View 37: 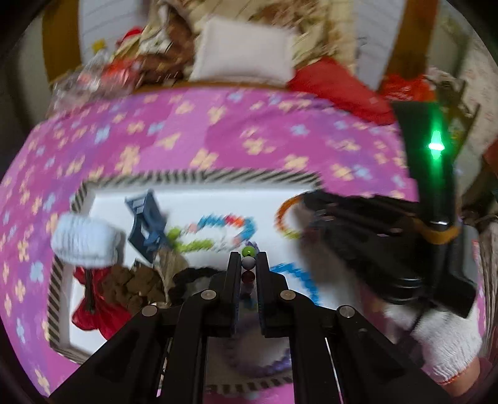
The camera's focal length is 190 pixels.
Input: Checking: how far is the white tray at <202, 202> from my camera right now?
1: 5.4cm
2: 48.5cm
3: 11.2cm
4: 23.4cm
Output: 4: 23.4cm
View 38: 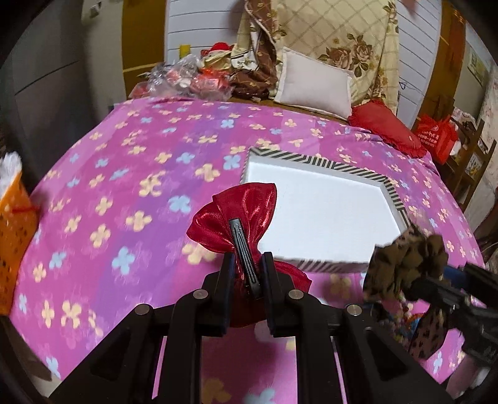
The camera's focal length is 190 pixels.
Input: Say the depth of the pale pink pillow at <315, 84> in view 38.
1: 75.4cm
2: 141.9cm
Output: 1: 75.4cm
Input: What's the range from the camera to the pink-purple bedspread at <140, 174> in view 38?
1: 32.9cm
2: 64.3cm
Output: 1: 32.9cm
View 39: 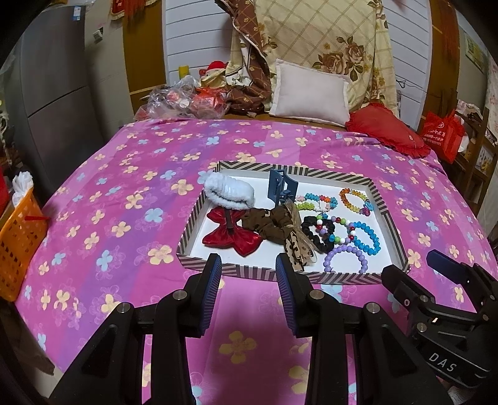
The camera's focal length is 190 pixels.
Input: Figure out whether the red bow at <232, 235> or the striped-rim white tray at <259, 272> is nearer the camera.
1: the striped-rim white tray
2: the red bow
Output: 1: the striped-rim white tray
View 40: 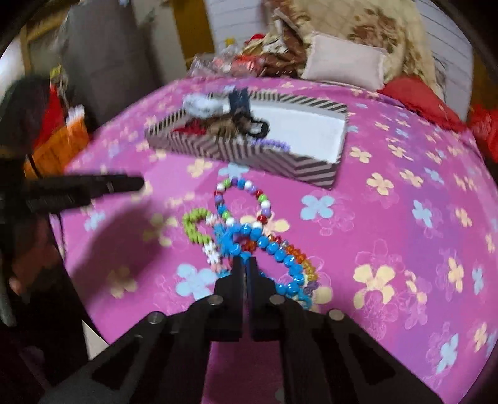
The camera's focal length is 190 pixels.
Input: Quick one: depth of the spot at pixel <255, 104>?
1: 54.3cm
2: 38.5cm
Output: 2: 38.5cm
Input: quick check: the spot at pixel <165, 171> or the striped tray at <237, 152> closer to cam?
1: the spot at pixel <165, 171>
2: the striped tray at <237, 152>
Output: 2: the striped tray at <237, 152>
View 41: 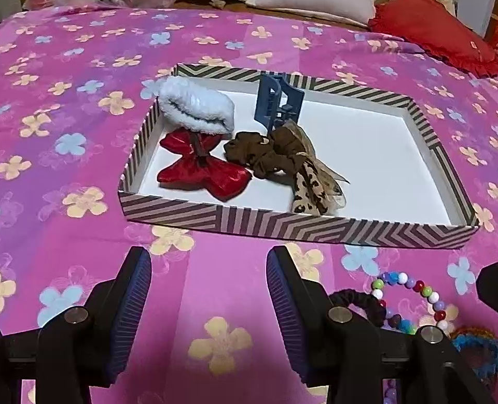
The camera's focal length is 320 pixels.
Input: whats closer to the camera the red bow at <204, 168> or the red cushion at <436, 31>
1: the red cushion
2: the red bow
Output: 2: the red bow
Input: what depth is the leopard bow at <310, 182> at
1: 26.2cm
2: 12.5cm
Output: 1: 26.2cm
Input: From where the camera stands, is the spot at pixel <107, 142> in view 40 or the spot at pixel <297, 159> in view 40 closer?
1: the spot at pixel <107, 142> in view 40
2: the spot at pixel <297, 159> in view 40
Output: 2: the spot at pixel <297, 159> in view 40
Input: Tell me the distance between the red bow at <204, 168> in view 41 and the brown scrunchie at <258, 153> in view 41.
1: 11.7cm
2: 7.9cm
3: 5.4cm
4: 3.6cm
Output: 3: 5.4cm
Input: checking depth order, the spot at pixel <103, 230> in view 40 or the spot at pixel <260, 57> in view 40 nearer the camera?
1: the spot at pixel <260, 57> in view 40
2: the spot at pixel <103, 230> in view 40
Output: 2: the spot at pixel <103, 230> in view 40
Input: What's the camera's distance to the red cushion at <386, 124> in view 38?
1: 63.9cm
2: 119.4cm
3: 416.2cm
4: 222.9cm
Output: 1: 63.9cm
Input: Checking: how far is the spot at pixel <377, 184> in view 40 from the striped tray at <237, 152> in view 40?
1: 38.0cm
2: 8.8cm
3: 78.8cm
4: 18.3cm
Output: 4: 18.3cm
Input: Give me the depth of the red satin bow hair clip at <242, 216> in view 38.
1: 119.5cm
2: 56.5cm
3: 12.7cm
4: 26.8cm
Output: 3: 12.7cm
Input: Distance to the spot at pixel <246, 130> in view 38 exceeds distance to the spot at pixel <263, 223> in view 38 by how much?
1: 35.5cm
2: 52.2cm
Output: 1: 35.5cm
